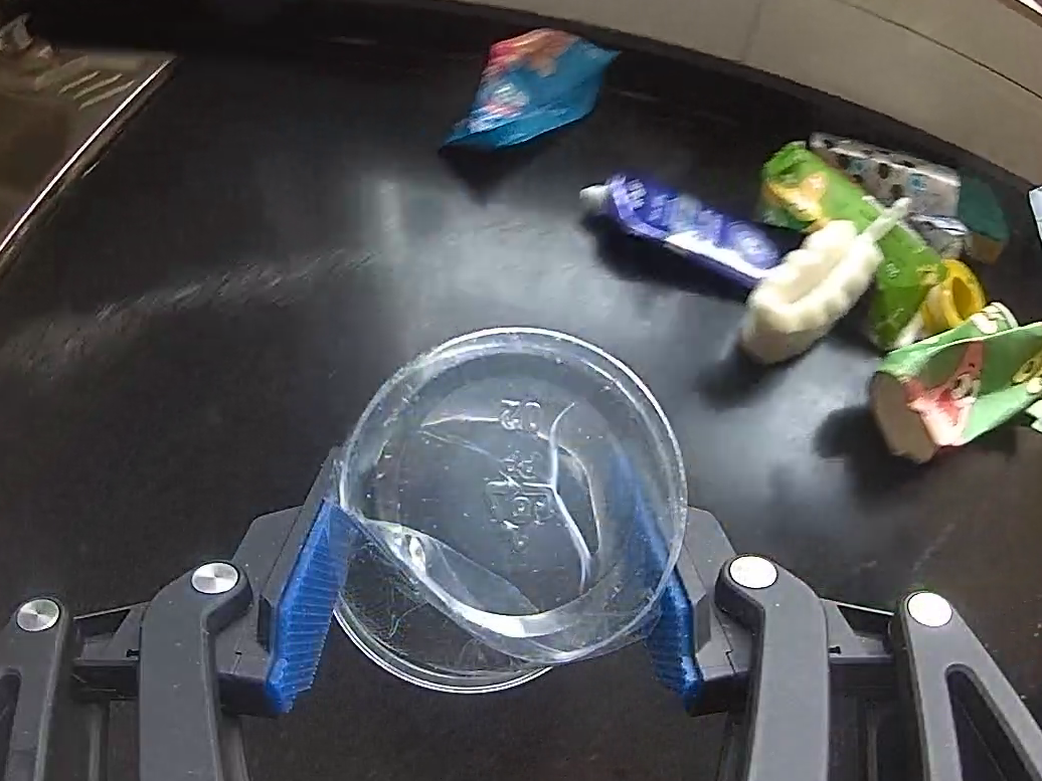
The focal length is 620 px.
Input: Checking: how far is the blue snack bag at column 525, row 88 from my camera right now? Give it in cm.
Output: 35.5 cm.
Input: Is the blue snack bag at column 525, row 88 small enough across to fit a 2.9 cm opening?
Output: No.
Input: Report the depth value at the crushed green-and-red carton at column 977, row 380. Give it in cm.
Output: 21.9 cm.
Input: Which of the purple tube at column 686, row 235 or the black worktop at column 233, row 415 is the shorter distance from the camera?
Output: The black worktop.
